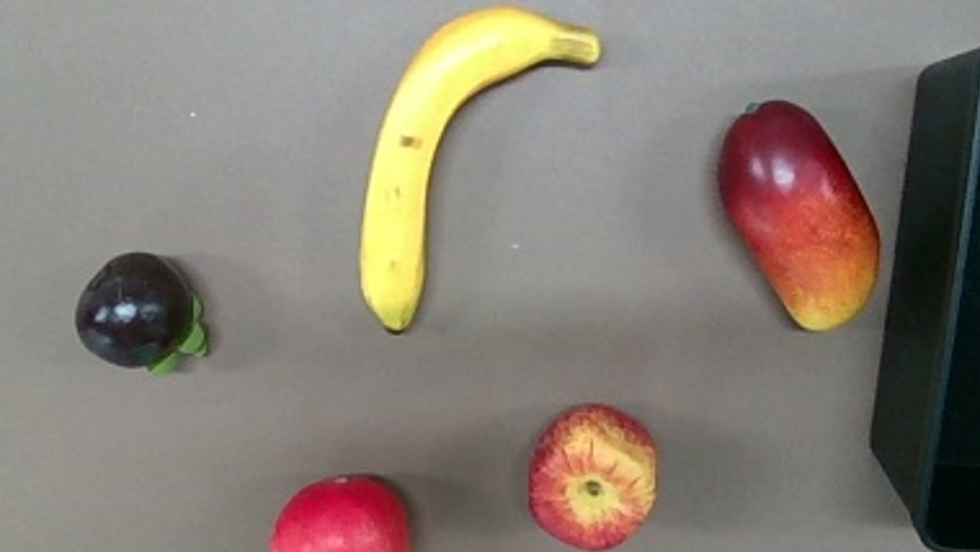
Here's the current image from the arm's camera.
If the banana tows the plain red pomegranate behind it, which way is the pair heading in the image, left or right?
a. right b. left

a.

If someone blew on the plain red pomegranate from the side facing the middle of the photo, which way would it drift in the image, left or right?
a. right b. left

b.

